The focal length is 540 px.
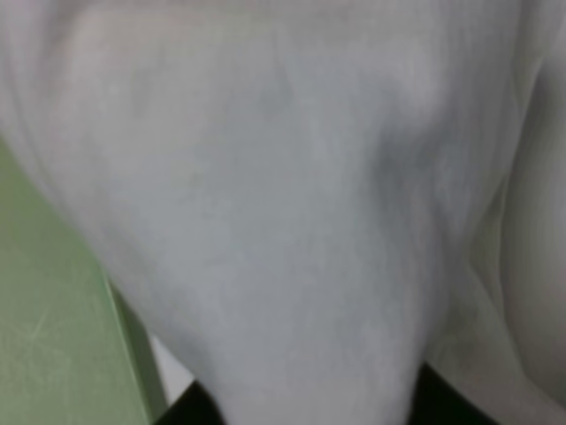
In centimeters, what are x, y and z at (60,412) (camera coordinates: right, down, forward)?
(-10.7, 9.8, 26.3)

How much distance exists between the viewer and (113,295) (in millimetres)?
276

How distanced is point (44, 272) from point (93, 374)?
58mm

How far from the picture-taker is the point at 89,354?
0.269m

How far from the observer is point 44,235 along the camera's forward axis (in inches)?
11.23

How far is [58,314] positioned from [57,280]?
0.058 feet

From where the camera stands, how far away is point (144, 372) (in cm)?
26.9

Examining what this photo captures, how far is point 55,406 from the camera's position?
0.864 ft

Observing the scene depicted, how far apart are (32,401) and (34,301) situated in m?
0.048

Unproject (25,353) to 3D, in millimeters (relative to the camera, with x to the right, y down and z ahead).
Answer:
(-128, 71, 270)

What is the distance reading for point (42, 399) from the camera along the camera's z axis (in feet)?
0.867

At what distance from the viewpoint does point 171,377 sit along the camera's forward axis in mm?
268

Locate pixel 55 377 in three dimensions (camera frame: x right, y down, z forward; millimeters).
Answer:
(-112, 82, 267)

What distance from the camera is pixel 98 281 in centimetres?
27.8

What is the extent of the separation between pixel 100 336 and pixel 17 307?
46 mm

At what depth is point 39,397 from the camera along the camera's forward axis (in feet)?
0.868
